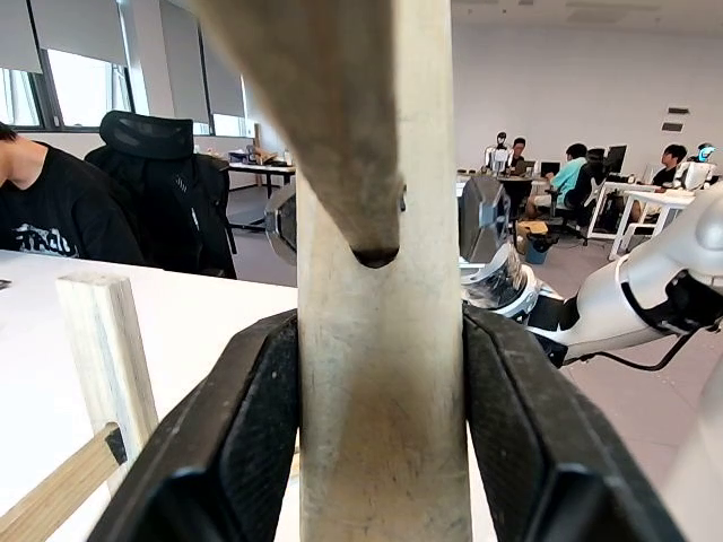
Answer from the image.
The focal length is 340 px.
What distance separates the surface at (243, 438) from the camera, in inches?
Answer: Its depth is about 2.3 inches.
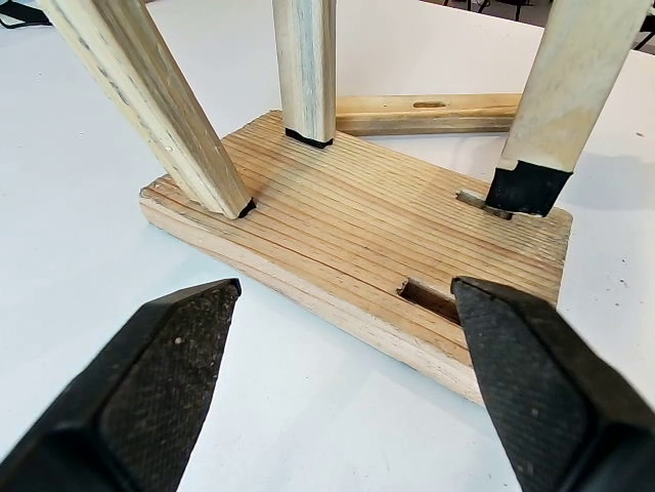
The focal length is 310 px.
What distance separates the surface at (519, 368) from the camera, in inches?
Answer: Its depth is about 2.5 inches.
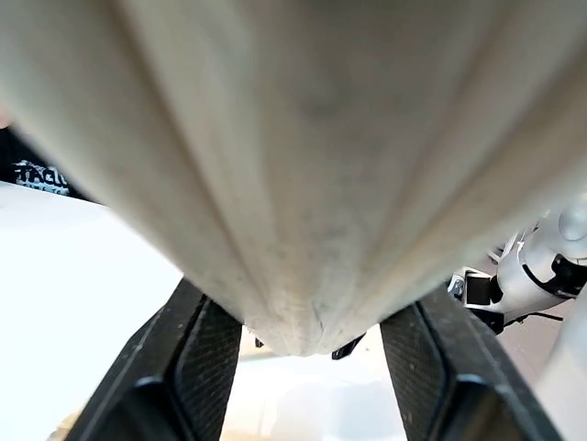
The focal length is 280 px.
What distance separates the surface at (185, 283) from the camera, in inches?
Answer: Its depth is about 2.7 inches.
